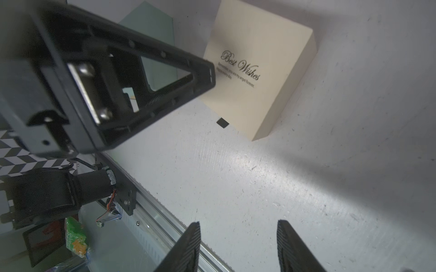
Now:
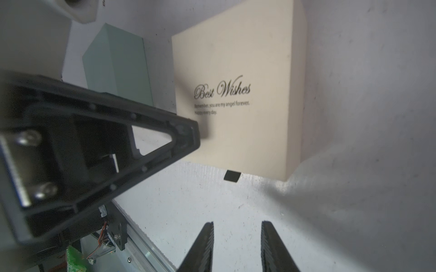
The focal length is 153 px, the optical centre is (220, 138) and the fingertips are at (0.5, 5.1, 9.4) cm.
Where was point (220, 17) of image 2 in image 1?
[260, 13]
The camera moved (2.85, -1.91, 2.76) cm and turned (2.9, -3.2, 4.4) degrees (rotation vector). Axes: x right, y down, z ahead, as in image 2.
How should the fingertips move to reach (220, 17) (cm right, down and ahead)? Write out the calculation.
Match in image 1: (260, 13)
Lens distortion: small
Corrected for the turn = (260, 13) rotated by (-2.9, 3.2, -4.4) degrees = (258, 21)
Shift in x = 258 - 220 = 38 px
Pixels from centre = 258 - 220 = 38 px
Depth = (focal length × move right - pixels from centre × move ahead) / shift = (153 × 2.85 - 38 × 2.76) / 38 = (436.05 - 104.88) / 38 = 331.17 / 38 = 8.7 cm
Right of the camera ≈ 0.0 cm
Down from the camera ≈ -6.4 cm
Offset = (right, down, depth) - fingertips = (0.0, -6.4, 8.7) - (0.5, 5.1, 9.4) = (-0.5, -11.5, -0.7) cm
Between the fingers? no
